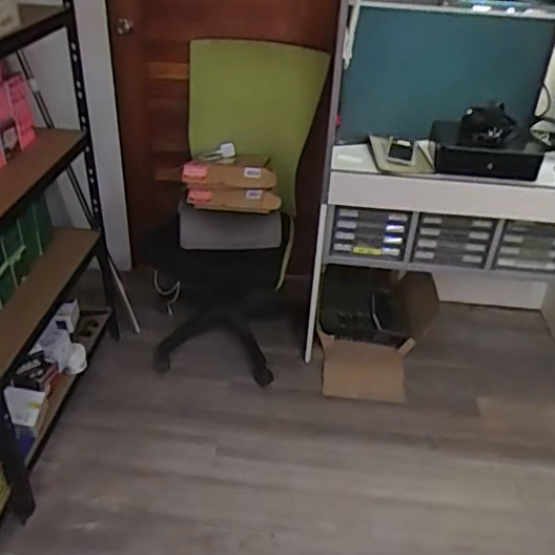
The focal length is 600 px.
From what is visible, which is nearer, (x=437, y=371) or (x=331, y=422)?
(x=331, y=422)

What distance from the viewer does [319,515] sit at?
1621 millimetres

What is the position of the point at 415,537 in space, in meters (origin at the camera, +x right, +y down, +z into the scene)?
(0.363, 0.684, 1.573)

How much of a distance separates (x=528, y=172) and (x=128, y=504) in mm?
1424

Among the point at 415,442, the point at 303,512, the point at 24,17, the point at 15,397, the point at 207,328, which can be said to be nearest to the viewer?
the point at 24,17

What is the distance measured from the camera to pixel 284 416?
1866 millimetres

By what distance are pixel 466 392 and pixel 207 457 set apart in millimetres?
938

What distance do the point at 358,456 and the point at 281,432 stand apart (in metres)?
0.243

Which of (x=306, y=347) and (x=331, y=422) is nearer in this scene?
(x=331, y=422)

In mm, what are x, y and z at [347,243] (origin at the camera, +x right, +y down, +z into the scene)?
(229, -112, 1950)

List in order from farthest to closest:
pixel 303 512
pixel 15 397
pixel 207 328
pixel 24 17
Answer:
pixel 207 328, pixel 303 512, pixel 15 397, pixel 24 17

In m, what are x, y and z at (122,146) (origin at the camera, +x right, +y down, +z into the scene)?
(-0.499, -0.421, 1.911)

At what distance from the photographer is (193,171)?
1.702m

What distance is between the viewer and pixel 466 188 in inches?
68.01

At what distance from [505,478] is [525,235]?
0.744 meters

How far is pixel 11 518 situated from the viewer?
147.4 centimetres

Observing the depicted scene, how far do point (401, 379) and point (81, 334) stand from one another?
3.462 feet

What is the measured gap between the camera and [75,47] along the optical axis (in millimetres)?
1297

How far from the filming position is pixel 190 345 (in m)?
1.980

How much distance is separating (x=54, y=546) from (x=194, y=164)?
3.461 feet

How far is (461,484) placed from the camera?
67.27 inches

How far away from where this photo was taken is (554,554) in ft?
5.126
